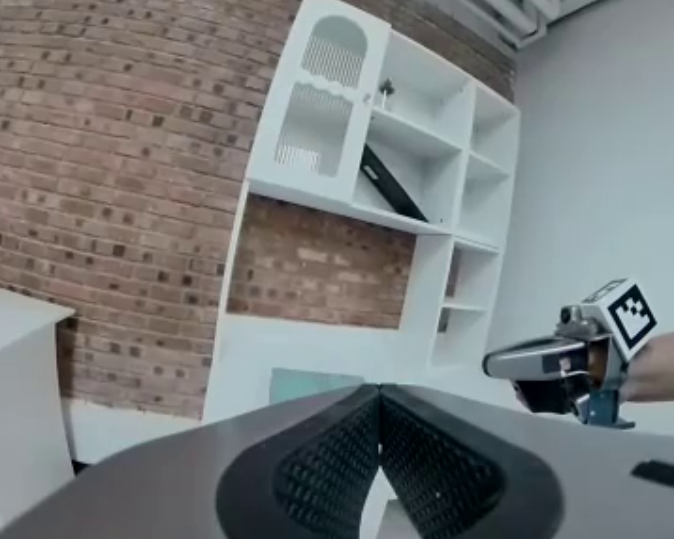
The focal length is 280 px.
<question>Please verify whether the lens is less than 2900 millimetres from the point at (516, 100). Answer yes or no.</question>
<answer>Yes</answer>
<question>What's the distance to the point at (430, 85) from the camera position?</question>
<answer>The depth is 972 millimetres.</answer>
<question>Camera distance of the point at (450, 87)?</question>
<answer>Maybe 946 millimetres.</answer>
